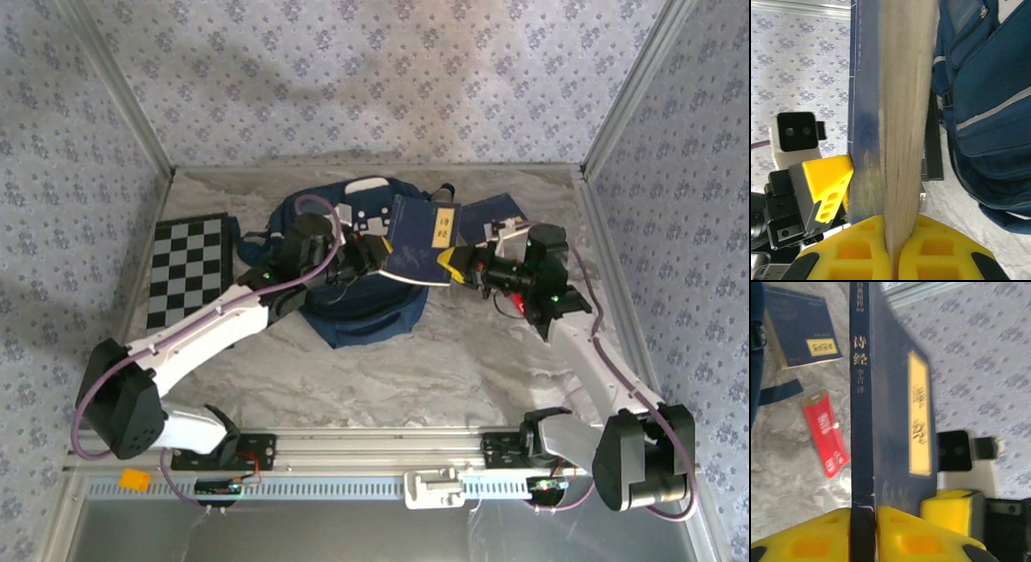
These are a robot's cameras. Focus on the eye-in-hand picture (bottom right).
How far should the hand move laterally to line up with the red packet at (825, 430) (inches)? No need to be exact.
3 in left
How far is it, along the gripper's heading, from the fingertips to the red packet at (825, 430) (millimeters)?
About 361 mm
